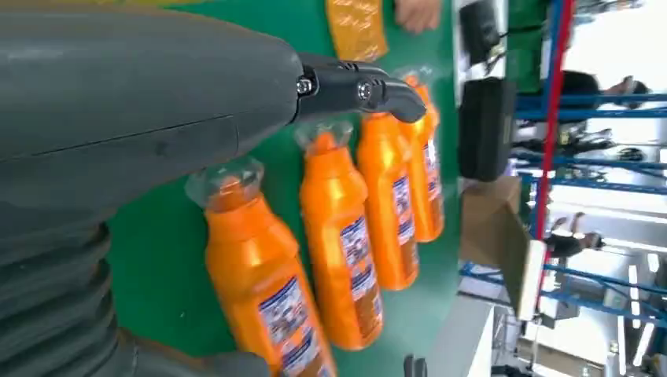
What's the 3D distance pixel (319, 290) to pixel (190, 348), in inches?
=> 6.5 inches.
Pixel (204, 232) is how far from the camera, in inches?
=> 12.5 inches.
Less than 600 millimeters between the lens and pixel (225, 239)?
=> Yes.
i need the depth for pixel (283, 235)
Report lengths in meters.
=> 0.321 meters.
